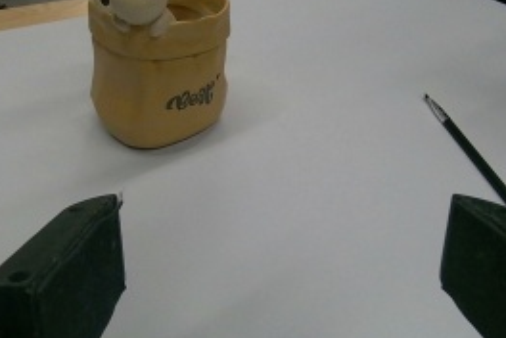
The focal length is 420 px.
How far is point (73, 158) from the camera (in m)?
0.247
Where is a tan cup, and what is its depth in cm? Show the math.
Location: (160, 89)
Endpoints: (94, 62), (223, 62)
Apparent size = 223 - 94 = 129 px
Real size ~ 7.3 cm
Depth = focal length * real size / apparent size = 420 * 7.3 / 129 = 23.8 cm
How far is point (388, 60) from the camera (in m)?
0.378
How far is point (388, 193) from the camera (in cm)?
25.2
